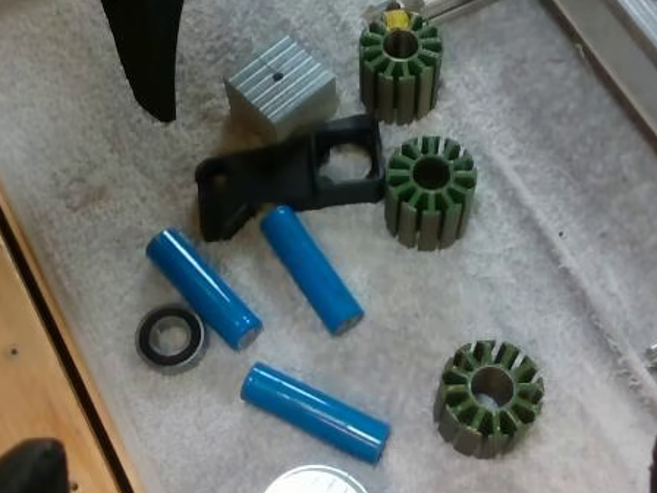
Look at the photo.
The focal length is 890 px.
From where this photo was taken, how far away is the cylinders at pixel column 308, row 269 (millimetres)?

About 395 mm.

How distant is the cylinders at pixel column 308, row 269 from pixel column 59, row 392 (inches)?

About 4.8 in.

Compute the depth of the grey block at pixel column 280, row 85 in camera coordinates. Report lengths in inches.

About 16.6 in.

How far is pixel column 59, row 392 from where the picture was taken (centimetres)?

About 39.1 cm.

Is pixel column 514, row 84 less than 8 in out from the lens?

Nope.

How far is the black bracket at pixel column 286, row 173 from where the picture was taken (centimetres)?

About 41.5 cm.

